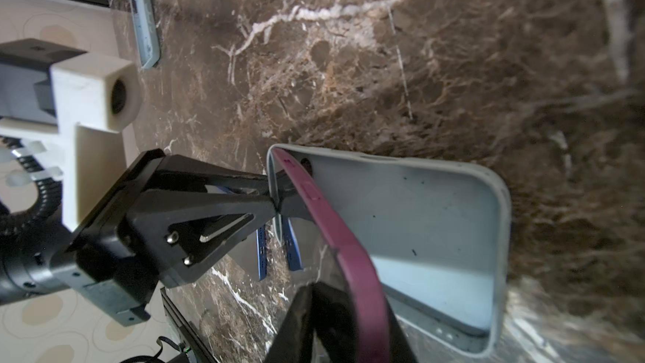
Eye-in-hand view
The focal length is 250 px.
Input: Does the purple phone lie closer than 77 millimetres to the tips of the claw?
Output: Yes
